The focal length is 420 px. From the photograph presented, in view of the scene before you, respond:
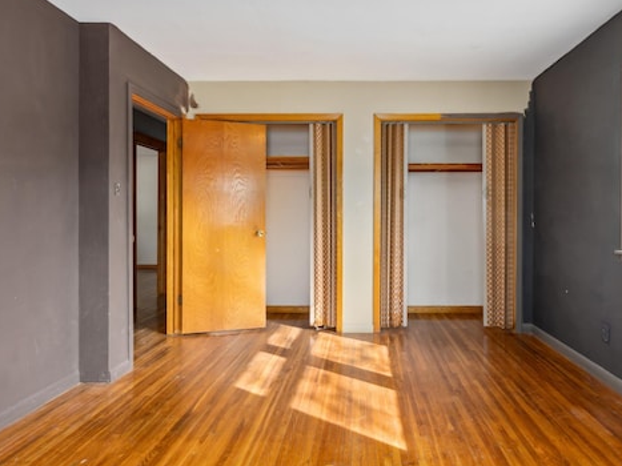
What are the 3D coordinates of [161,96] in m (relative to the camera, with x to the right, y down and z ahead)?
(-1.28, -1.19, 3.77)

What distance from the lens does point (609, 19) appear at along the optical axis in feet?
8.48

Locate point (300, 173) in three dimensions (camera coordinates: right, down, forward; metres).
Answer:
(-0.10, -0.70, 4.90)

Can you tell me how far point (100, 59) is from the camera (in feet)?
9.91

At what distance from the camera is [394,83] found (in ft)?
13.3

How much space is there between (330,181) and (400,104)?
104cm

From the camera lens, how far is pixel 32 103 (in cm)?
264

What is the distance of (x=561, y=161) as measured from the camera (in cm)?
331

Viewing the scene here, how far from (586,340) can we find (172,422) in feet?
9.42

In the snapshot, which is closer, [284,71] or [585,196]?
[585,196]

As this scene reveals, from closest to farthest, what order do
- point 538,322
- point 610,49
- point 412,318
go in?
point 610,49 → point 538,322 → point 412,318

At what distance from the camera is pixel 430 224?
469 centimetres

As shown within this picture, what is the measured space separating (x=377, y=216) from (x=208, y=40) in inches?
83.6

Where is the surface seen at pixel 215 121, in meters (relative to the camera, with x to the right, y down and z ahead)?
(-0.92, -1.10, 4.21)

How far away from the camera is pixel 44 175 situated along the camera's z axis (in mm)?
2749

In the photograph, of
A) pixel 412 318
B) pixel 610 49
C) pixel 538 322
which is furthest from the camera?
pixel 412 318

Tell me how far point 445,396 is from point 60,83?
318cm

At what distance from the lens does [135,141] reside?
17.5 ft

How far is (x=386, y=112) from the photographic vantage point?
4.06 meters

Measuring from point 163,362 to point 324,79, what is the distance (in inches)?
115

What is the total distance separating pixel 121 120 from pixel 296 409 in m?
2.35

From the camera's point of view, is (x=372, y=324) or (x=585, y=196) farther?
(x=372, y=324)

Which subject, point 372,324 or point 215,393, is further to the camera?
point 372,324
